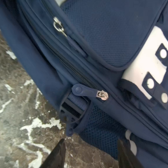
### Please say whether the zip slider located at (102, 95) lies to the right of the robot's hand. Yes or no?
Yes.

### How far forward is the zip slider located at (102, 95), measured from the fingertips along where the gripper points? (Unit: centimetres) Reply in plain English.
Measured along the approach axis, the fingertips are short of the zip slider located at (102, 95) by 3.9 cm.

